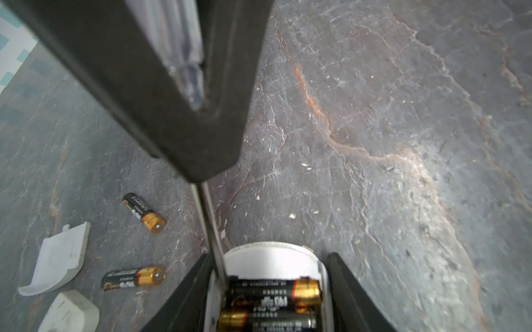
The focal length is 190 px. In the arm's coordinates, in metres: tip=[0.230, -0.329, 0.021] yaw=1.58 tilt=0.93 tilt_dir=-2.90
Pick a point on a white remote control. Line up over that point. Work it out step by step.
White remote control: pixel (268, 250)
Where the gripper would land: (268, 267)
Gap right in the picture ≈ 0.001 m
Gap up in the picture ≈ 0.007 m
Picture right, in the arm's axes = (cos(yaw), sin(yaw)) = (cos(1.58), sin(1.58)) = (-0.009, 1.000)
Picture up, in the arm's axes = (-sin(yaw), cos(yaw)) = (-1.000, -0.009)
Move = gap right × picture right + gap up × picture up = 0.001 × (-0.009, 1.000) + 0.007 × (-1.000, -0.009) = (-0.007, 0.001) m
New position = tip + move = (0.230, -0.329) + (-0.007, 0.001) = (0.223, -0.328) m
Length of the move = √((-0.007)² + 0.001²) = 0.007 m
Lined up before the move (within 0.02 m)? 0.007 < 0.02, so yes
